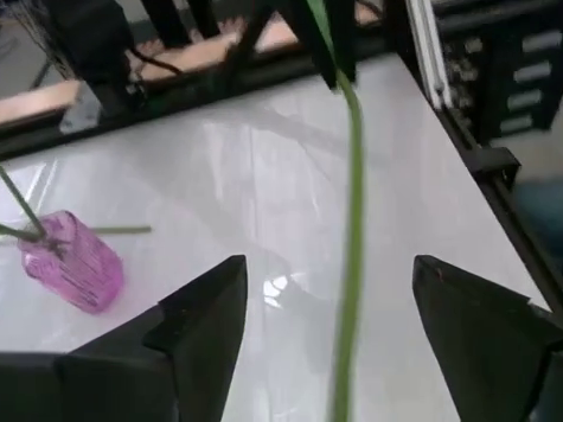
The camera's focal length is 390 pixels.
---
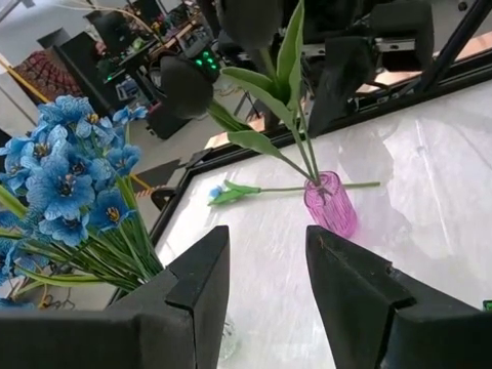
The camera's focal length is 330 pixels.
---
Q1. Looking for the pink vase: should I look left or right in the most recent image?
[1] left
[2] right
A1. [2]

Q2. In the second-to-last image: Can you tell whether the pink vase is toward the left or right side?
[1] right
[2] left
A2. [2]

